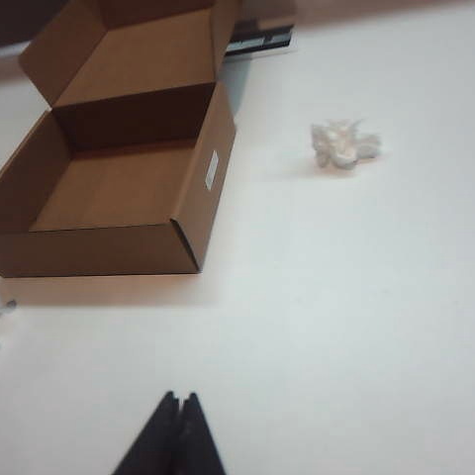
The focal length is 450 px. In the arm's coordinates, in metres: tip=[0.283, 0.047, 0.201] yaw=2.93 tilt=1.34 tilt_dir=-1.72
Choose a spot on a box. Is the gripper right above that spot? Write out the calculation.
Box: pixel (110, 188)
Spot straight below the gripper: below the image
Offset right in the image ≈ -0.164 m
Offset up in the image ≈ 0.320 m
Image right, in the arm's axes = (cos(yaw), sin(yaw)) = (cos(2.93), sin(2.93)) = (-0.978, 0.210)
Image up, in the arm's axes = (-sin(yaw), cos(yaw)) = (-0.210, -0.978)
Move = offset right · image right + offset up · image up = -0.164 · (-0.978, 0.210) + 0.320 · (-0.210, -0.978) = (0.093, -0.347) m
Target = tip + move = (0.283, 0.047) + (0.093, -0.347) = (0.376, -0.300) m
Distance to move = √(0.093² + (-0.347)²) = 0.359 m
Lined up (within 0.02 m)? 0.359 ≥ 0.02, so no
